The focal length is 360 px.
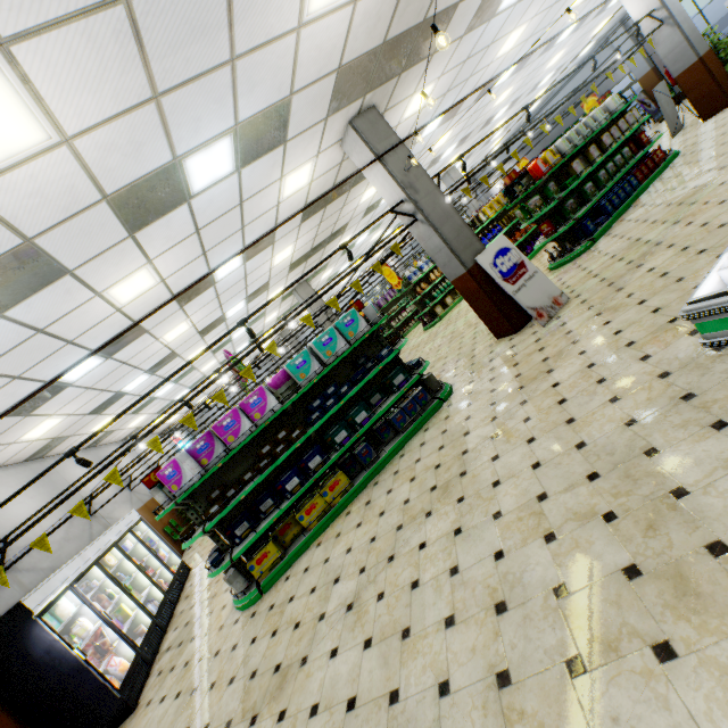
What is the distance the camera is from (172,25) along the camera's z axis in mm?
3002

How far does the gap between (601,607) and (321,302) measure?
14586 mm

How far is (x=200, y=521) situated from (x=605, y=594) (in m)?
5.59

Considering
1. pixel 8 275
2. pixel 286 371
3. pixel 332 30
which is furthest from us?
pixel 286 371

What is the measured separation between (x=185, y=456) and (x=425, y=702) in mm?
4484

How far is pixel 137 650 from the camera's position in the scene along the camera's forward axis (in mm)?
6227

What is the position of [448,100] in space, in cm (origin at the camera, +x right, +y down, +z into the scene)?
(222, -690, 953)

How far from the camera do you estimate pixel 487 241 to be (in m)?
11.7

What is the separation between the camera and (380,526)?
468 centimetres

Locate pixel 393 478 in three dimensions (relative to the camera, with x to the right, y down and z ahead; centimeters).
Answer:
(45, 176, 562)

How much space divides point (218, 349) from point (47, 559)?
8678mm

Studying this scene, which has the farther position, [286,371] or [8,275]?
[286,371]

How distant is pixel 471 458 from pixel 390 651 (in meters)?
2.21

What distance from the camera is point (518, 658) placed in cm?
221

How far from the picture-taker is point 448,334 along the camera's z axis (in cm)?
1154

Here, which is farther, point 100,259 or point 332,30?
point 100,259

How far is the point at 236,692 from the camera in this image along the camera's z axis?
3.95m

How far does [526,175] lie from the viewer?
29.3ft

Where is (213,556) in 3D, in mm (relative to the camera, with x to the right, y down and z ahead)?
(-2329, 2979, 5625)

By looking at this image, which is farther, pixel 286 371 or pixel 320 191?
pixel 320 191

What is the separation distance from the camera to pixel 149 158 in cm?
400

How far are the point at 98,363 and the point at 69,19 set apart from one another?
21.5ft

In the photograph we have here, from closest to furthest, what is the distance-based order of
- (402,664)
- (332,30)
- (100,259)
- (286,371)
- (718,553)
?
(718,553) < (402,664) < (332,30) < (100,259) < (286,371)
